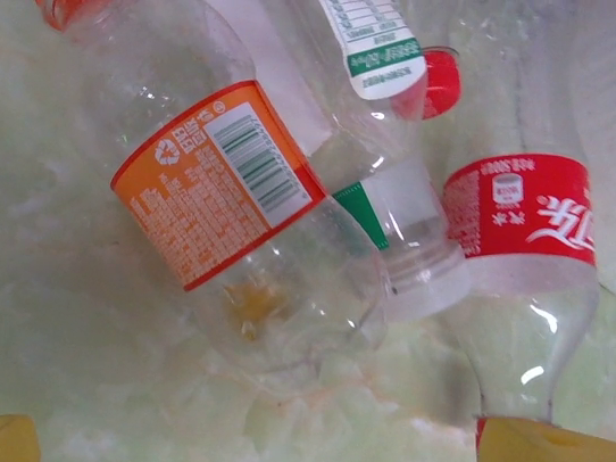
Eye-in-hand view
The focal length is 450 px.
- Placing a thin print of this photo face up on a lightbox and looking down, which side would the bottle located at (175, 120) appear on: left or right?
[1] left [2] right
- 1
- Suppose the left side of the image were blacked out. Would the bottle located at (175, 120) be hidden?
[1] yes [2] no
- 1
